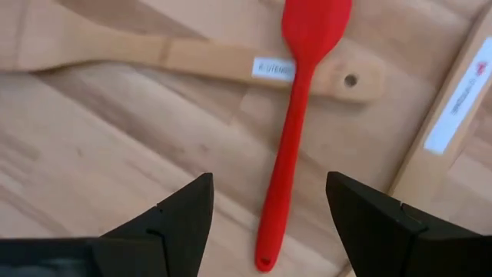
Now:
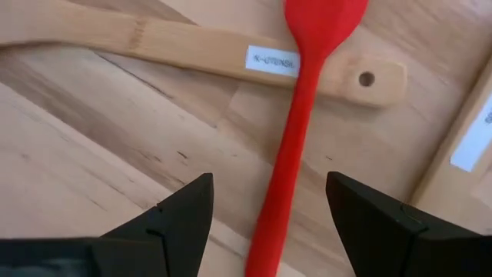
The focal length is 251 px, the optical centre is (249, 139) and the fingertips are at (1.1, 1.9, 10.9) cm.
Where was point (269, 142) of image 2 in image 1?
[273, 135]
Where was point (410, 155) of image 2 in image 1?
[392, 143]
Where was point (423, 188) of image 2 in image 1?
[401, 172]
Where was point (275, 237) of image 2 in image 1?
[279, 217]
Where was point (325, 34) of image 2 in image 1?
[315, 45]
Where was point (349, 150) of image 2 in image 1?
[339, 140]
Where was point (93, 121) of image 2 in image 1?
[132, 122]
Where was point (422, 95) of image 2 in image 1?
[399, 93]
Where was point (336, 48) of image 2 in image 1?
[325, 56]
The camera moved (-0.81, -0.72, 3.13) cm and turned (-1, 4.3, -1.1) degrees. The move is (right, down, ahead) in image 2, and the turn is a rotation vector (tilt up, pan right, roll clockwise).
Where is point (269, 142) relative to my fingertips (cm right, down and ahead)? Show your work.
In image 1: (273, 135)
Lens distortion: small
Corrected for the turn = (273, 135) rotated by (1, -4.3, 1.1) degrees = (254, 131)
Shift in x = 254 − 269 = -15 px
Pixels from centre = 254 − 249 = 5 px
Depth = (focal length × move right − pixels from centre × move ahead) ÷ shift = (251 × (-0.81) − 5 × 3.13) ÷ (-15) = (-203.31 − 15.65) ÷ (-15) = -218.96 ÷ (-15) = 14.6 cm
Right of the camera = (x − centre x) × depth ÷ focal length = (269 − 249) × 14.6 ÷ 251 = 1.2 cm
Down from the camera = (y − centre y) × depth ÷ focal length = (142 − 139) × 14.6 ÷ 251 = 0.2 cm
From the fingertips = (right, down, depth) − fingertips = (1.2, 0.2, 14.6) − (1.1, 1.9, 10.9) = (0.1, -1.7, 3.7) cm
Would closing now pinch that exact spot? no
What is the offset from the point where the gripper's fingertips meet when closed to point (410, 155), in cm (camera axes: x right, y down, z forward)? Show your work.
In image 1: (392, 143)
Lens distortion: small
Corrected for the turn = (392, 143) rotated by (1, -4.3, 1.1) degrees = (368, 141)
Shift in x = 368 − 410 = -42 px
Pixels from centre = 368 − 249 = 119 px
Depth = (focal length × move right − pixels from centre × move ahead) ÷ shift = (251 × (-0.81) − 119 × 3.13) ÷ (-42) = (-203.31 − 372.47) ÷ (-42) = -575.78 ÷ (-42) = 13.7 cm
Right of the camera = (x − centre x) × depth ÷ focal length = (410 − 249) × 13.7 ÷ 251 = 8.8 cm
Down from the camera = (y − centre y) × depth ÷ focal length = (155 − 139) × 13.7 ÷ 251 = 0.9 cm
From the fingertips = (right, down, depth) − fingertips = (8.8, 0.9, 13.7) − (1.1, 1.9, 10.9) = (7.7, -1.0, 2.8) cm
Would closing now pinch that exact spot? no
